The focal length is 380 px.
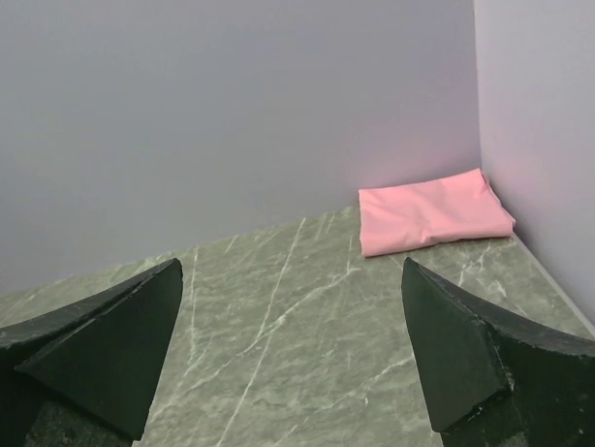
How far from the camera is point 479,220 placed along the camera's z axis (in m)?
0.598

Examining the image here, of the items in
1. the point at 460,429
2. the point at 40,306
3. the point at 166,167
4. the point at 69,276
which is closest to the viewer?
the point at 460,429

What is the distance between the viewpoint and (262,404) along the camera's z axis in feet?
1.522

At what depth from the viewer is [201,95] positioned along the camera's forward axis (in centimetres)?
66.7

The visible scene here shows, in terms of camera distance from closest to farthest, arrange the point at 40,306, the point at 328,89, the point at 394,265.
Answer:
the point at 394,265
the point at 328,89
the point at 40,306

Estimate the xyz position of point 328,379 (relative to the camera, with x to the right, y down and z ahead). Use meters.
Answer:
(0.039, 0.191, 0.465)

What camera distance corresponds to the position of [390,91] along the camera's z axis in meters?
0.659

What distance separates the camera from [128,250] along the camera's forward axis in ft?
2.777

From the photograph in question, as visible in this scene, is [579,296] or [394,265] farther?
[394,265]

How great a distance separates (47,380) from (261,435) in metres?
0.415

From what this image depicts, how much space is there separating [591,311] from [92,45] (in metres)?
0.821

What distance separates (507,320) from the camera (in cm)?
8.6

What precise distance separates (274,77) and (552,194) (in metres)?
0.458

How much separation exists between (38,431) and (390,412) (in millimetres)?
405

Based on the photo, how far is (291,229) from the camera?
77.0 centimetres

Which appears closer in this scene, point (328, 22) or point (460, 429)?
point (460, 429)

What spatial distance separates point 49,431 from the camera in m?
0.075

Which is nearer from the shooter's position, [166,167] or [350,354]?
[350,354]

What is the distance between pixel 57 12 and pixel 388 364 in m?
0.715

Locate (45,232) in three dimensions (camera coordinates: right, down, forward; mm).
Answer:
(-546, 19, 824)

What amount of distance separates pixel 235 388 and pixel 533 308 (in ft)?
1.274

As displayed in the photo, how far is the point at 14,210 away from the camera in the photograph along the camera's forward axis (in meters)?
0.796

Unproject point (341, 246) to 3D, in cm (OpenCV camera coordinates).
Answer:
(7.8, 4.1, 67.6)
